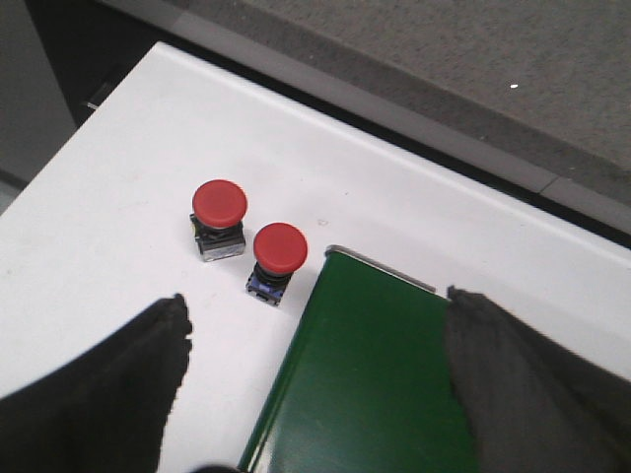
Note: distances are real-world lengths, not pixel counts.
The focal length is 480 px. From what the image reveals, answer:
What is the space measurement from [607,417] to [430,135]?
16.50 inches

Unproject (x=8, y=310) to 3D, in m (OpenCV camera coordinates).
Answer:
(-0.219, 0.068, 0.346)

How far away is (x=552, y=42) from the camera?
455 mm

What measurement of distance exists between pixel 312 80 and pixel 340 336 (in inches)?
10.19

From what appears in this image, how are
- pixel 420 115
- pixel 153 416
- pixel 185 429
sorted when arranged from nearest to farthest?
pixel 153 416, pixel 185 429, pixel 420 115

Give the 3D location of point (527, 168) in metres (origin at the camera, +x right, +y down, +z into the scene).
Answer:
(0.196, -0.043, 0.450)

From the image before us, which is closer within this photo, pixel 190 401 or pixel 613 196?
pixel 190 401

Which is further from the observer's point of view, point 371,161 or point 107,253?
point 371,161

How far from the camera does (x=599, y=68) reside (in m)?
0.449

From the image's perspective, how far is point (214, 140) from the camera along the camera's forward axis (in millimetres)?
448

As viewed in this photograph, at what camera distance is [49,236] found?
14.86 inches

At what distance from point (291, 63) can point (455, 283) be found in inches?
9.89

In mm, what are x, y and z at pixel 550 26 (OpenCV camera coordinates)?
(224, -181, 467)

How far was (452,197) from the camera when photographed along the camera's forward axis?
18.37 inches

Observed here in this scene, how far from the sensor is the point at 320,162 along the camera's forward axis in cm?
45.7

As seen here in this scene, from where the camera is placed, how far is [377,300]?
1.086 ft

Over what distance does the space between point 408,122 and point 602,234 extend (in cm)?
22.3

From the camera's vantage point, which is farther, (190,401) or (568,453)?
(190,401)

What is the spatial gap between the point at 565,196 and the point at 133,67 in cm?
45.4

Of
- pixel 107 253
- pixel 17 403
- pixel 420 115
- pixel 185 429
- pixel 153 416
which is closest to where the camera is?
pixel 17 403

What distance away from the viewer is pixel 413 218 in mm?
446

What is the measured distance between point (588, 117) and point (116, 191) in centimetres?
40.3

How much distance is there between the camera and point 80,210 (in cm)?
39.2
